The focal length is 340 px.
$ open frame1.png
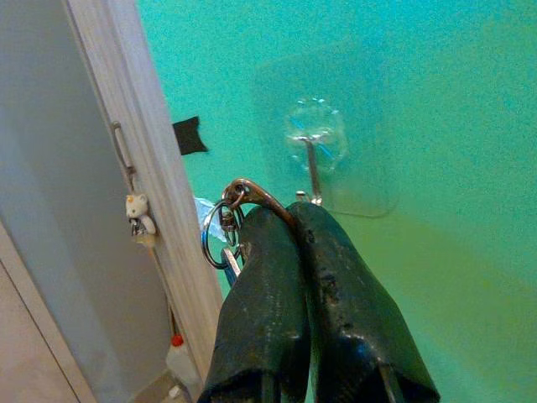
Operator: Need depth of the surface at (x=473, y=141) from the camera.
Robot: 98 mm.
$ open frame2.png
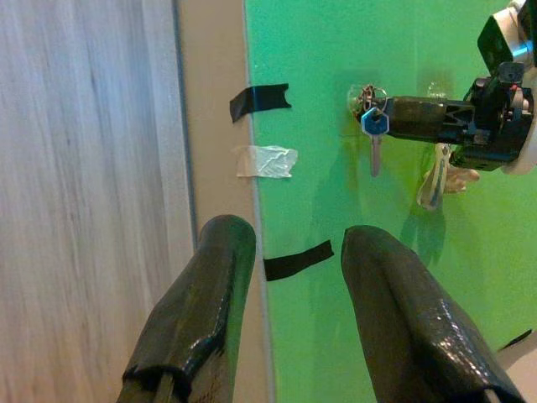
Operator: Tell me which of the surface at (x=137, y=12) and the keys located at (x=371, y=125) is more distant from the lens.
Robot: The surface at (x=137, y=12).
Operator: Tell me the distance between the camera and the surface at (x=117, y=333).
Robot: 338 mm.
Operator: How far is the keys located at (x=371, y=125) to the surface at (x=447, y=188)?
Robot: 107 mm.
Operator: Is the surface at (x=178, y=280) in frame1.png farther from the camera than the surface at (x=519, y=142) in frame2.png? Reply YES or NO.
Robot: YES.
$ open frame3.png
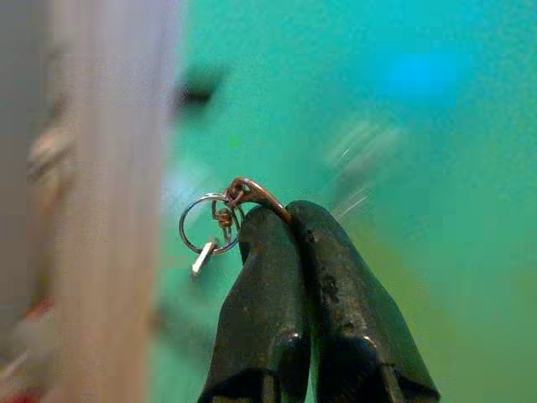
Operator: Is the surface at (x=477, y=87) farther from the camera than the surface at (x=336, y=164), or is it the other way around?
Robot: The surface at (x=336, y=164).
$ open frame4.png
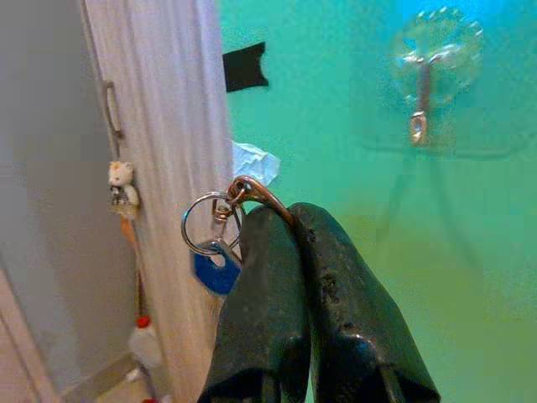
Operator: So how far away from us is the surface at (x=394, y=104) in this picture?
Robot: 130 mm.
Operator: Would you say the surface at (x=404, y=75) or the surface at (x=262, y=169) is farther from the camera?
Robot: The surface at (x=262, y=169).
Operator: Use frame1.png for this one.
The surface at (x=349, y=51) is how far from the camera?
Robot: 112 mm.
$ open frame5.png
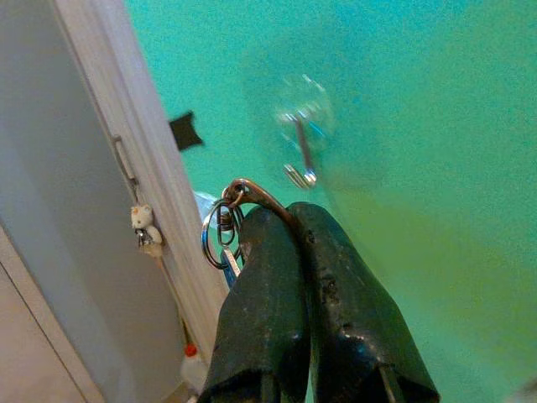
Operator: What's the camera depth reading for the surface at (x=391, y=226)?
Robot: 132 mm.
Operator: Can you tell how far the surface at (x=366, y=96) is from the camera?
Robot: 118 mm.
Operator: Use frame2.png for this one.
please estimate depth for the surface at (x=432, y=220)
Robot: 282 mm.
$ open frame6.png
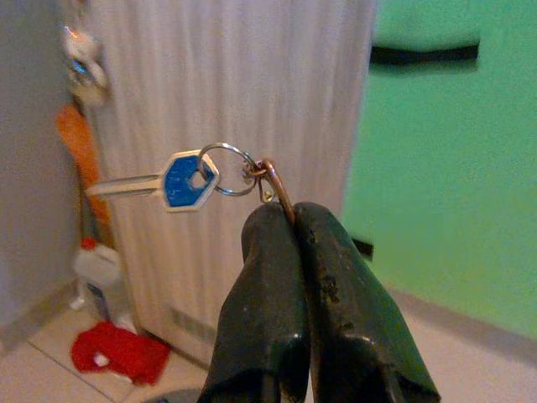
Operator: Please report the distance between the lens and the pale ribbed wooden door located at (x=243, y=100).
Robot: 417 mm.
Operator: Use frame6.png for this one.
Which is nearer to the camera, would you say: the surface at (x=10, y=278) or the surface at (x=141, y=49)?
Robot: The surface at (x=141, y=49).
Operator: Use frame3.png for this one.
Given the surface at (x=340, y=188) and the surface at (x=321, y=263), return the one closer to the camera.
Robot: The surface at (x=321, y=263).
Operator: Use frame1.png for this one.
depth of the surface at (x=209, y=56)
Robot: 157 mm.
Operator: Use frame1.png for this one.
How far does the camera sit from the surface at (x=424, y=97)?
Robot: 102 mm.
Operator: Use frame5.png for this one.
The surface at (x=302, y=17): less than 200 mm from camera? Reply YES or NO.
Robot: YES.
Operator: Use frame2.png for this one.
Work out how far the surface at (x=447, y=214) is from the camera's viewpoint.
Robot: 290 mm.
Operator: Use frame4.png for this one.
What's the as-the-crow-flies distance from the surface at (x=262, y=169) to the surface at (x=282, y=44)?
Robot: 65 mm.
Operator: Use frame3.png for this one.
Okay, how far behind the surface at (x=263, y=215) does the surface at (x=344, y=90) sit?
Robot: 35 mm.
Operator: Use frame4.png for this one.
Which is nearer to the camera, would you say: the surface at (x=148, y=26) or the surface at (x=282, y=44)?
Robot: The surface at (x=282, y=44).
